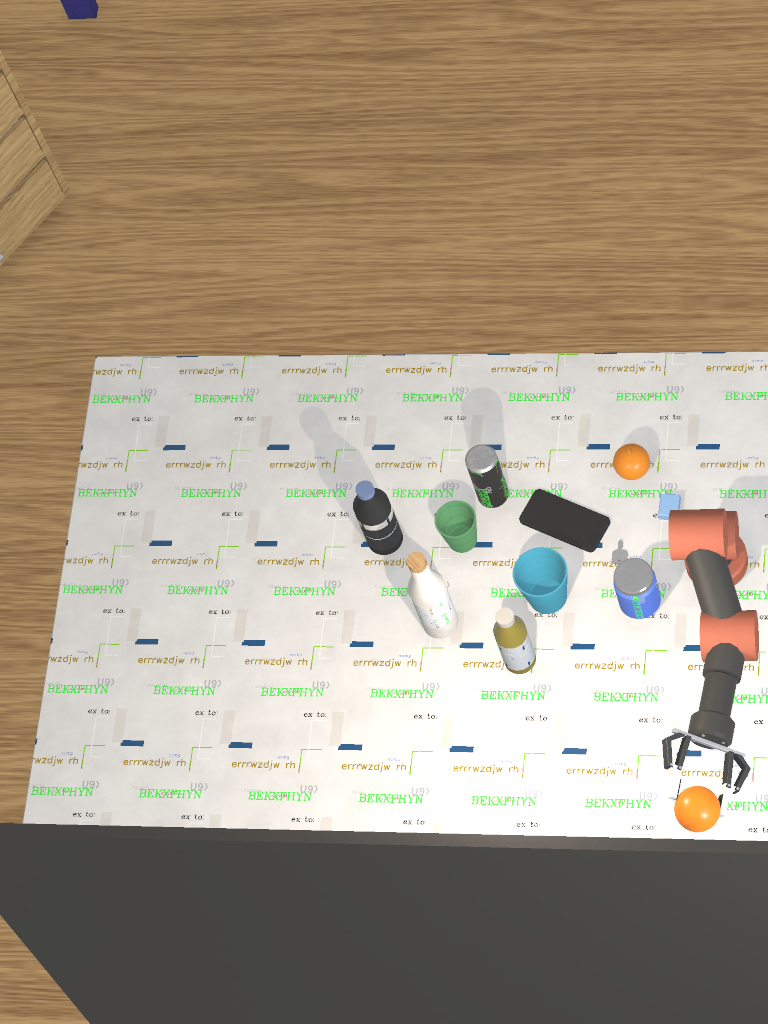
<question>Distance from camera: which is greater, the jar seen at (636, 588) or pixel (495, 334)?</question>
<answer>pixel (495, 334)</answer>
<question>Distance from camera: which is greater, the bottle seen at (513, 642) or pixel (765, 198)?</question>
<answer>pixel (765, 198)</answer>
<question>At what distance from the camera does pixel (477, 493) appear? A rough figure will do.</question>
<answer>18 feet</answer>
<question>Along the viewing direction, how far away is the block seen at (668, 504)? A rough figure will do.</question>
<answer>18 feet</answer>
